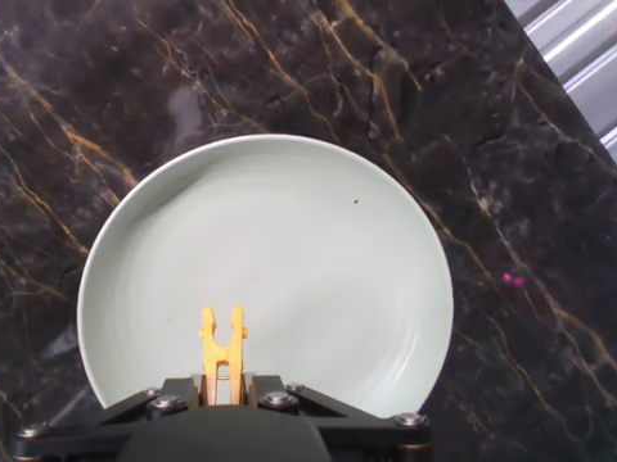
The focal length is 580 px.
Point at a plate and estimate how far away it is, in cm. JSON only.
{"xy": [270, 226], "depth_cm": 32.0}
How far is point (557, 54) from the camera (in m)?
0.31
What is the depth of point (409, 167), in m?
0.32
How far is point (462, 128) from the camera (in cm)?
31.7
